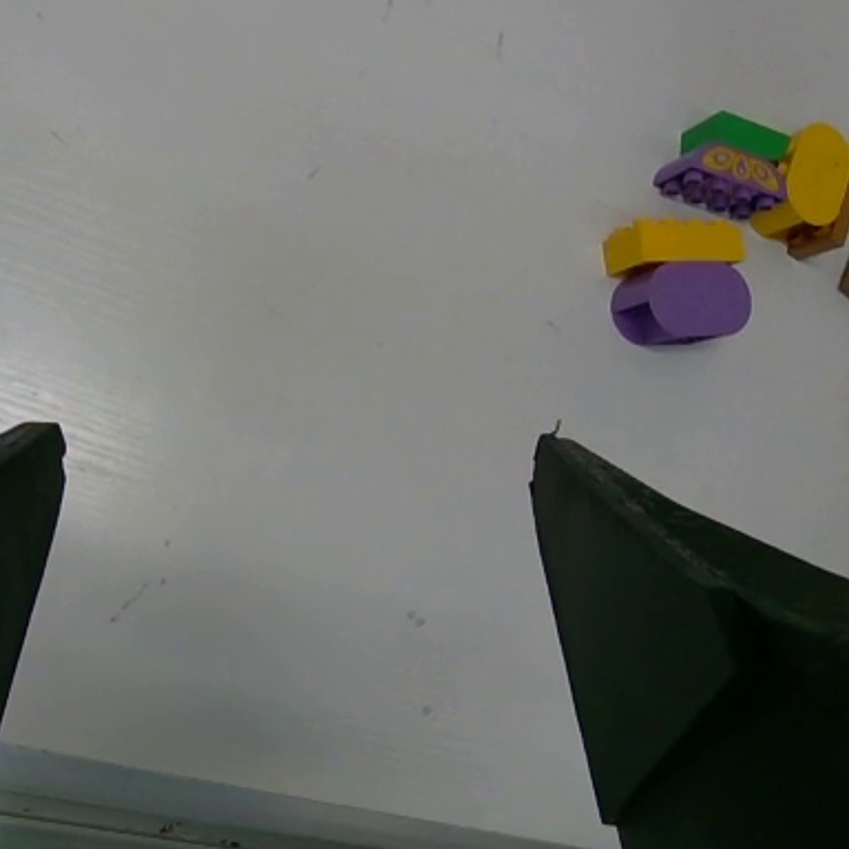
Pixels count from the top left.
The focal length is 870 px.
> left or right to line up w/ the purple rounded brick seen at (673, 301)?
right
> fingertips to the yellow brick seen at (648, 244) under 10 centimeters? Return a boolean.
false
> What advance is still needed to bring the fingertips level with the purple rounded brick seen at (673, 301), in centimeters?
21 centimeters
